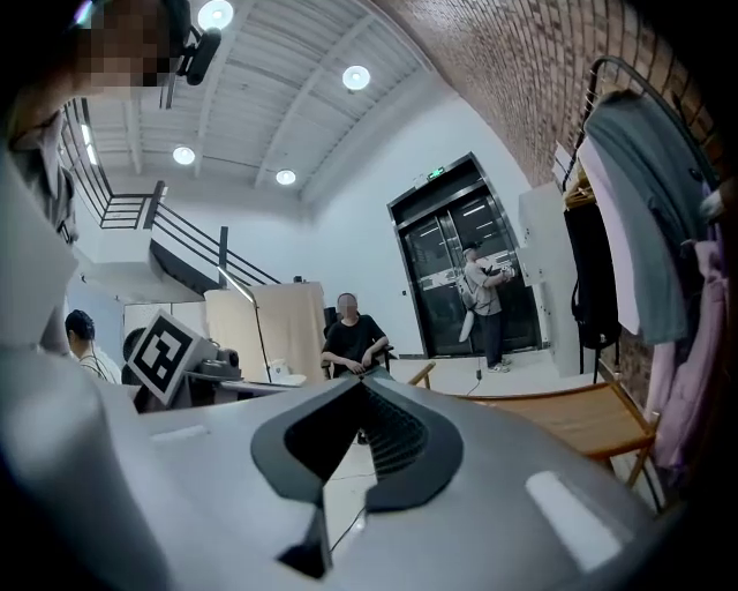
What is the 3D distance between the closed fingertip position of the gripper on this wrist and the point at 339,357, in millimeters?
1502

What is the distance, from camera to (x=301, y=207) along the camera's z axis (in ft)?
17.340

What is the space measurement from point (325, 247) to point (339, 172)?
7.225 feet

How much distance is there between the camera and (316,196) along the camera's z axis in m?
5.130

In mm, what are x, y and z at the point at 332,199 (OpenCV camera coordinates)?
(-942, -2763, 4562)

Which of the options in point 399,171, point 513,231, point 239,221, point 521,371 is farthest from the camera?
point 239,221

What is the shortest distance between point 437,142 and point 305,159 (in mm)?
3774

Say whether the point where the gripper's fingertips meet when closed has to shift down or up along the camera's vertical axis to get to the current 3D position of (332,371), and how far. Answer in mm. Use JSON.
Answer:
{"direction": "down", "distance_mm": 694}

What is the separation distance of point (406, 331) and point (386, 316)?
1.714 ft

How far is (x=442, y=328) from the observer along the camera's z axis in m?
2.997

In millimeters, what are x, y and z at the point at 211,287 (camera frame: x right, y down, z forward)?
(-2891, -157, 2662)

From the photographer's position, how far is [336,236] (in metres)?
4.510

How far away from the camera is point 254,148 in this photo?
3361mm

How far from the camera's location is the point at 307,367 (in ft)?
8.343

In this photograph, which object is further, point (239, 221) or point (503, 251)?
point (239, 221)

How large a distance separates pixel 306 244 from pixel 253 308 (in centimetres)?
325.7

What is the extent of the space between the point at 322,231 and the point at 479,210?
4055 mm

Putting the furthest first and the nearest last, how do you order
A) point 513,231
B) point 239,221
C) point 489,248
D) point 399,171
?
1. point 239,221
2. point 399,171
3. point 489,248
4. point 513,231

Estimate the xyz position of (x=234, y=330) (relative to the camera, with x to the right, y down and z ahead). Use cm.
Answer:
(-187.4, 49.1, 214.2)

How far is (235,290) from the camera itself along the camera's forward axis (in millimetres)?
2229

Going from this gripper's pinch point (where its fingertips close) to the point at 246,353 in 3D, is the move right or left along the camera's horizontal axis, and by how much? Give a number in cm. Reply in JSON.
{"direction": "left", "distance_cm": 170.5}

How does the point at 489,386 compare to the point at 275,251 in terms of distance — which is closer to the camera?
the point at 489,386

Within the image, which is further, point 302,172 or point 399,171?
point 302,172

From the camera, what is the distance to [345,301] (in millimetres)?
1666

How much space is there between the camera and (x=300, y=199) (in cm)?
533.8

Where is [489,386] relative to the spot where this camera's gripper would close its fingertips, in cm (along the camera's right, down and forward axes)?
(136.2, 93.1, 145.7)

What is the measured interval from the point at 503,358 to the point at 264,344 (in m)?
3.407
